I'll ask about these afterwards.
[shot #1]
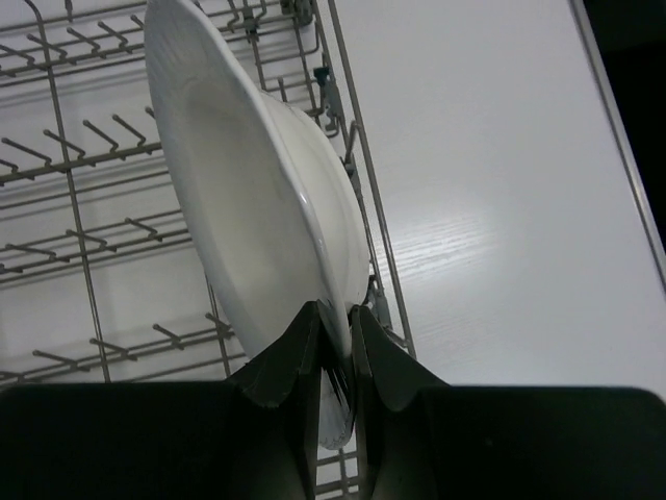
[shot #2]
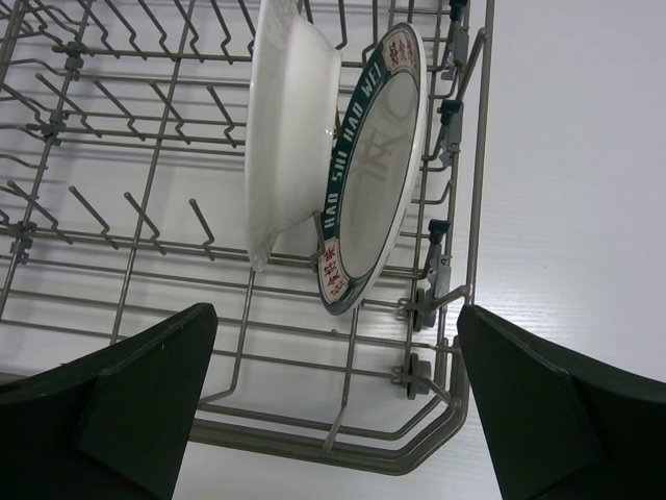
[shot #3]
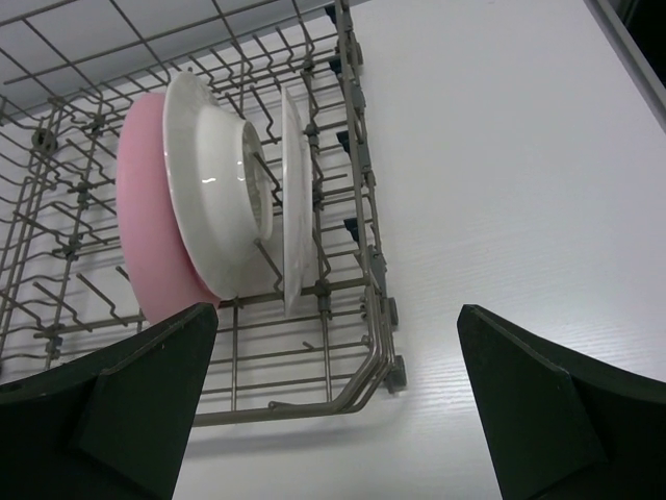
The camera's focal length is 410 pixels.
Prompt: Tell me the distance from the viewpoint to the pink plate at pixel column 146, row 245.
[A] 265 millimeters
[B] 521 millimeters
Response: [A] 265 millimeters

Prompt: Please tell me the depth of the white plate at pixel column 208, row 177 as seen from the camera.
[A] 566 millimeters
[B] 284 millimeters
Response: [B] 284 millimeters

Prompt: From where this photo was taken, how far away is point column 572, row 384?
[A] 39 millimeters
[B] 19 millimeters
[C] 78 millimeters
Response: [C] 78 millimeters

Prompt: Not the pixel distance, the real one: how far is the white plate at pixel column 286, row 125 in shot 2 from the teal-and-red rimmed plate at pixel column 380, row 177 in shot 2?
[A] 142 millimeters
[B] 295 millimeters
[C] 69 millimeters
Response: [C] 69 millimeters

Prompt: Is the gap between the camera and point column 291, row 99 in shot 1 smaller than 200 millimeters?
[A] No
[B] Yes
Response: [A] No

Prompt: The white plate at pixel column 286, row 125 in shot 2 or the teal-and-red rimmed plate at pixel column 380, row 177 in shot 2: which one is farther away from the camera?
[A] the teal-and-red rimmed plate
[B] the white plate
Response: [A] the teal-and-red rimmed plate

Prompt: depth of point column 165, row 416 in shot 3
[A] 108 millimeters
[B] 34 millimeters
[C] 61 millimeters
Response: [A] 108 millimeters

